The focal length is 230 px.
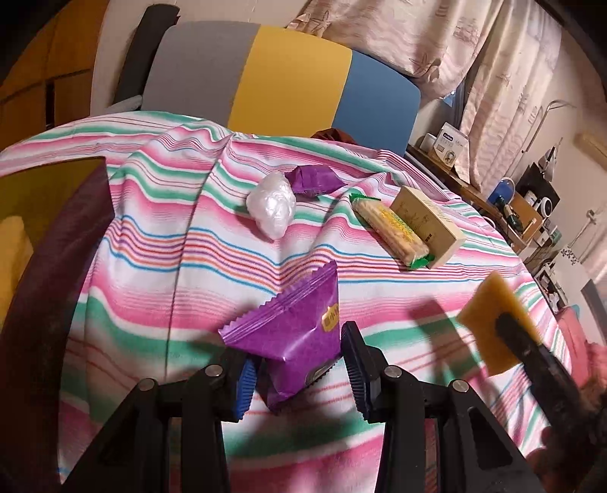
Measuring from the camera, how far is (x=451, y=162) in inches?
38.56

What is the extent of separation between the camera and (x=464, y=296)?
23.3 cm

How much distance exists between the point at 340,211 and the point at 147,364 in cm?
20.5

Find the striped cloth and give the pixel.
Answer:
[159,243]

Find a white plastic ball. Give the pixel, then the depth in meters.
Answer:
(271, 209), 0.177 meters

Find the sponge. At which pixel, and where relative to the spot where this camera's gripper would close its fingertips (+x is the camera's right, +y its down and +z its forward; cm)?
(489,322), offset (13.8, 0.7, -0.5)

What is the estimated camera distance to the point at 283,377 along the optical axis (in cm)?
8.7

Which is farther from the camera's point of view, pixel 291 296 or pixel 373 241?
pixel 373 241

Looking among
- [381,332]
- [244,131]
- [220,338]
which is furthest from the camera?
[244,131]

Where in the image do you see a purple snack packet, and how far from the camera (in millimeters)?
[292, 334], 86 millimeters

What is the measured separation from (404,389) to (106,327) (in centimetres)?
13.3

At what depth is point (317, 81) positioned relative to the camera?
25.67 inches

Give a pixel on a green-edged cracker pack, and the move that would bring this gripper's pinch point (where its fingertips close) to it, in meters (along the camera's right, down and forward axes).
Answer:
(391,228), offset (0.094, -0.074, 0.098)

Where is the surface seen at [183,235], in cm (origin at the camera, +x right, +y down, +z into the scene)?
(-8.3, -2.1, 14.8)

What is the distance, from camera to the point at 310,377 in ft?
0.306

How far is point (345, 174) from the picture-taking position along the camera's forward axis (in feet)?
1.083

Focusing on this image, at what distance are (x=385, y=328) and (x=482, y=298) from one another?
7.9cm

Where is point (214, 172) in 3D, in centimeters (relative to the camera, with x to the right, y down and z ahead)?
(-8.2, -8.8, 19.6)

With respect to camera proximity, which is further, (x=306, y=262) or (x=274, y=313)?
(x=306, y=262)

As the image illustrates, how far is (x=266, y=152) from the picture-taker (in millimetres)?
300

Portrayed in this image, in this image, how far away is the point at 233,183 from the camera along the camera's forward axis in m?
0.214

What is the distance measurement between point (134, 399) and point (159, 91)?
3.150 ft

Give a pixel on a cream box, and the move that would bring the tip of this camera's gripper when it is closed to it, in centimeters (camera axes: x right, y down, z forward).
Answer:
(427, 224), offset (14.5, -8.2, 10.8)
